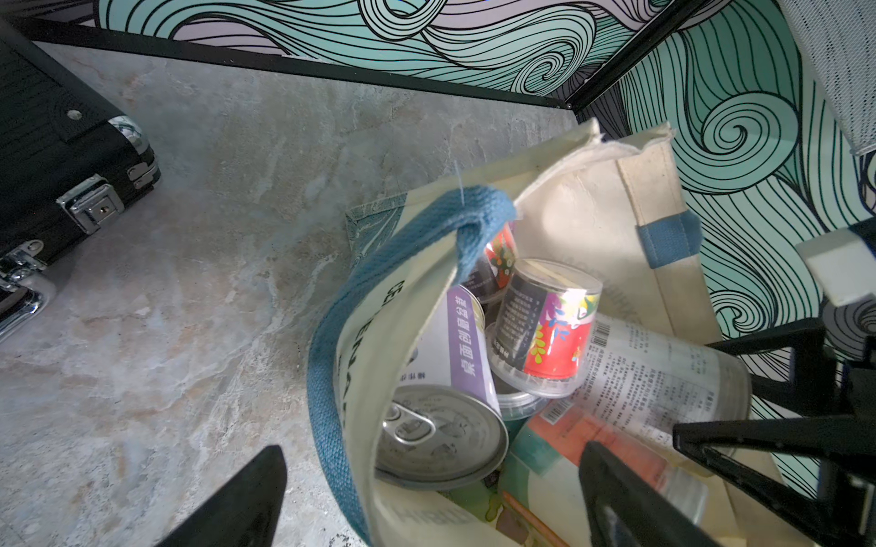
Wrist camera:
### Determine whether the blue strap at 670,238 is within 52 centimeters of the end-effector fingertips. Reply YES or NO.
YES

